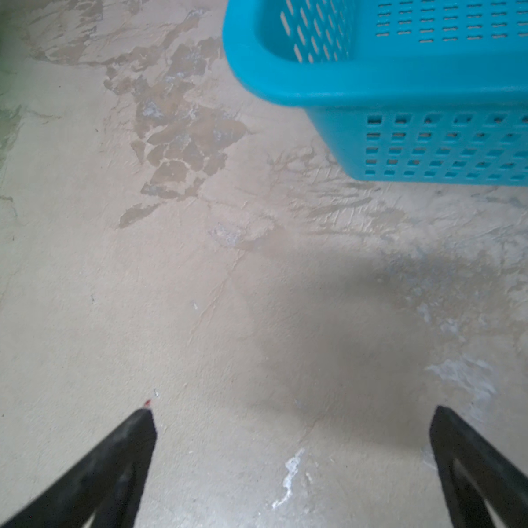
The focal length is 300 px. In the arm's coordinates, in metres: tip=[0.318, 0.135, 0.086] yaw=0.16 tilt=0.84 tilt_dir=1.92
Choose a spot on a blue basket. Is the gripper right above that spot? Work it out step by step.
Blue basket: pixel (500, 92)
Spot straight below the gripper: (317, 407)
Gap right in the image ≈ 0.065 m
Gap up in the image ≈ 0.080 m
Image right, in the arm's axes = (cos(yaw), sin(yaw)) = (cos(0.16), sin(0.16)) = (0.987, 0.159)
Image up, in the arm's axes = (-sin(yaw), cos(yaw)) = (-0.159, 0.987)
Move = gap right · image right + gap up · image up = 0.065 · (0.987, 0.159) + 0.080 · (-0.159, 0.987) = (0.051, 0.089) m
Goal = tip + move = (0.318, 0.135) + (0.051, 0.089) = (0.369, 0.224) m
Length of the move = √(0.051² + 0.089²) = 0.103 m
Lined up (within 0.02 m)? 0.103 ≥ 0.02, so no
